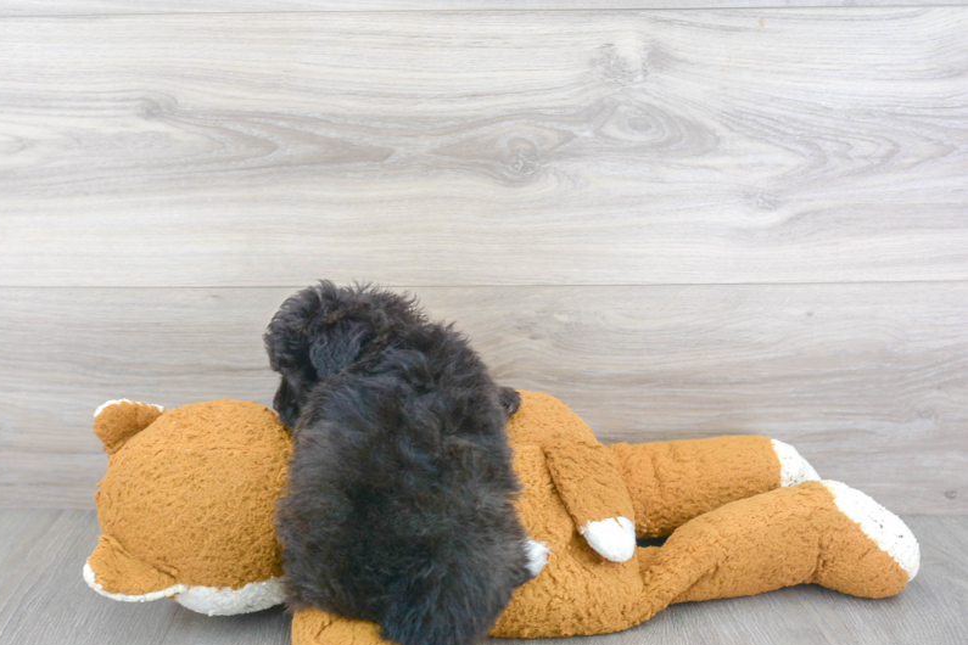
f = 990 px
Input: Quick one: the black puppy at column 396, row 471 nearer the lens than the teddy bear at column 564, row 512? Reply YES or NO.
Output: YES
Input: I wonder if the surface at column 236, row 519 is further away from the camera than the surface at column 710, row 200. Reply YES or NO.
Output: NO
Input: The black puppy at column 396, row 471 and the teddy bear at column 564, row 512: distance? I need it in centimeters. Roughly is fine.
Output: 17 cm
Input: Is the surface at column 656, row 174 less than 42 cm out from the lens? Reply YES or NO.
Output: NO
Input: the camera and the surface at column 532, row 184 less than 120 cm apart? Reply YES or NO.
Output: YES
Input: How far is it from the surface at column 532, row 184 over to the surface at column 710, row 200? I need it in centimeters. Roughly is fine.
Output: 15 cm
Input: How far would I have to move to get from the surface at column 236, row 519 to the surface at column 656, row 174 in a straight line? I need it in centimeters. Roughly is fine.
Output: 46 cm
